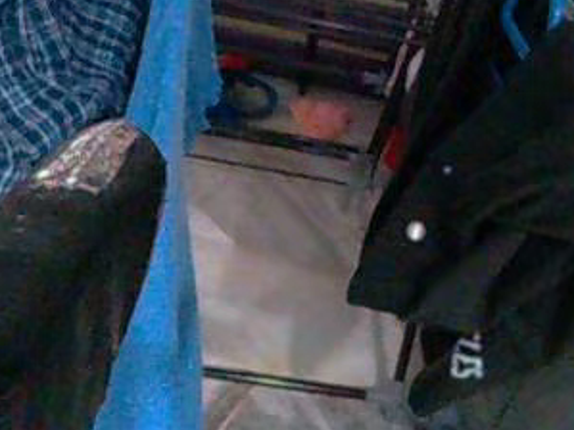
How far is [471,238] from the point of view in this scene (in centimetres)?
55.2

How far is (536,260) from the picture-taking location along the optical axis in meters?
0.551

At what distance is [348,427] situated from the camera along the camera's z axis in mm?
1166

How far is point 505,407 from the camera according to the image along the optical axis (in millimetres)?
992

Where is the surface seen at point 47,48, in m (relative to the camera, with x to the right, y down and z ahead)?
(-0.142, -0.098, 0.468)

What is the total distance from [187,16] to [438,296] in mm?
268

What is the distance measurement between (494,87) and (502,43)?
35 mm

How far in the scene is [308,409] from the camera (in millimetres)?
1180

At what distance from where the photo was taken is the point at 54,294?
0.068 m

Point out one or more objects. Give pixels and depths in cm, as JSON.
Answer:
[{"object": "black garment", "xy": [505, 206], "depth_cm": 53.8}]

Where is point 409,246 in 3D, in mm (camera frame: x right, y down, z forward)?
(90, 23, 571)

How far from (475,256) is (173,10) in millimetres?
268

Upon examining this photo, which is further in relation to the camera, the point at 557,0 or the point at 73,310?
the point at 557,0

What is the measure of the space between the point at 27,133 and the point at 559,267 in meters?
0.368

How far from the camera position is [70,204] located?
0.076 meters

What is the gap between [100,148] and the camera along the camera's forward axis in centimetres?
8.9
